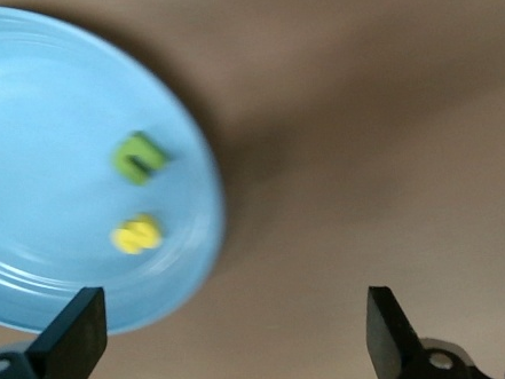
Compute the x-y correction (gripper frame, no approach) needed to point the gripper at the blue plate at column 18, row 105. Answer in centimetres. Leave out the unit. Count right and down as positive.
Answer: -11.8, -6.8
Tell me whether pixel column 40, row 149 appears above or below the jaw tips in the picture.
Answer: above
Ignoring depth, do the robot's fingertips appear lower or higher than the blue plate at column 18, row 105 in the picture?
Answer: lower
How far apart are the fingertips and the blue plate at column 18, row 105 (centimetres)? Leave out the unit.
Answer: 15.4
